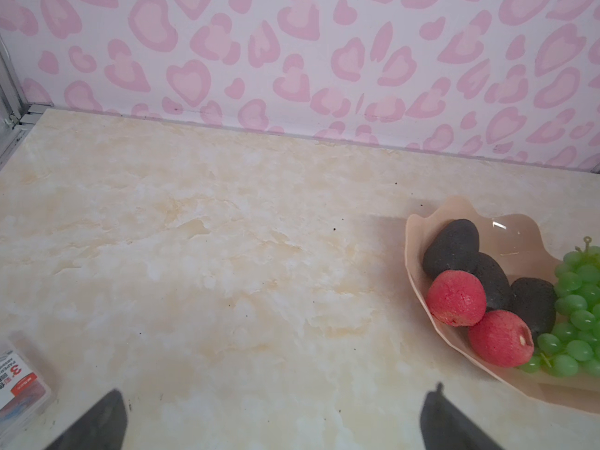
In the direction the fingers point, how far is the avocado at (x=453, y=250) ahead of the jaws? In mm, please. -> 253 millimeters
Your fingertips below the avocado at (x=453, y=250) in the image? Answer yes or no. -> yes
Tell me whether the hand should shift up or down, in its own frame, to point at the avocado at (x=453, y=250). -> down
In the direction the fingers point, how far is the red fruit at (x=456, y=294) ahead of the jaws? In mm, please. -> 201 millimeters
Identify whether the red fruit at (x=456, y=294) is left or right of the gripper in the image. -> right
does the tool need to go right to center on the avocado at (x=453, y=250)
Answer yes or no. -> yes
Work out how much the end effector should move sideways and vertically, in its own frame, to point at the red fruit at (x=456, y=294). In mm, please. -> right 198 millimeters and down 114 millimeters
